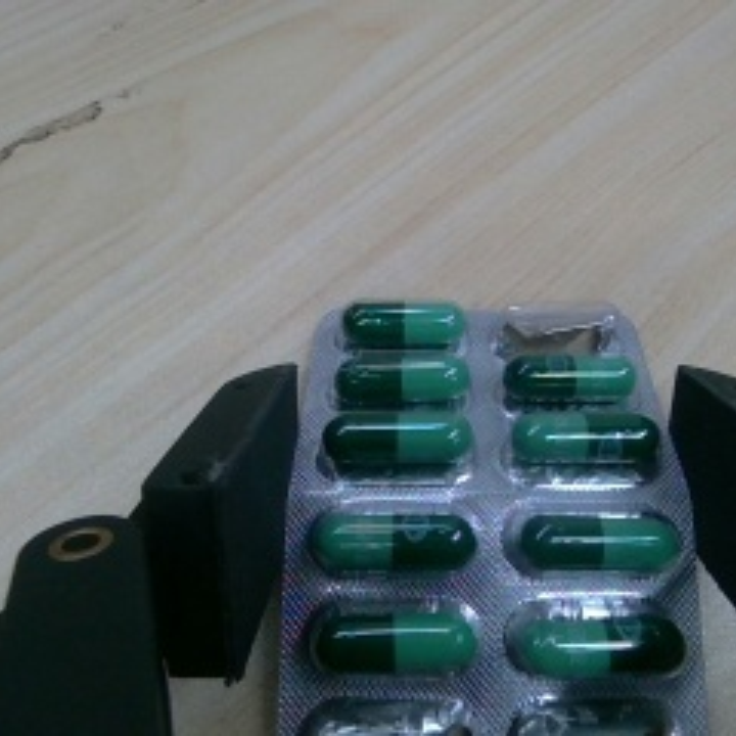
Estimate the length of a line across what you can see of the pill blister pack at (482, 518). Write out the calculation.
Real size ~ 5.1 cm
Edges: (289, 518), (691, 518)
Size in pixels = 691 - 289 = 402 px
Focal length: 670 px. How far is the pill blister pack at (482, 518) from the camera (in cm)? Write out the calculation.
Depth = focal length * real size / size in pixels = 670 * 5.1 / 402 = 8.5 cm
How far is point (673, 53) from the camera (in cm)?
16.4
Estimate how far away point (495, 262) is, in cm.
13.4
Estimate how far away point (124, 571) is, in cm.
6.2
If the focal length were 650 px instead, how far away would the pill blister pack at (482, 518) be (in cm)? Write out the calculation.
Depth = focal length * real size / size in pixels = 650 * 5.1 / 402 = 8.2 cm
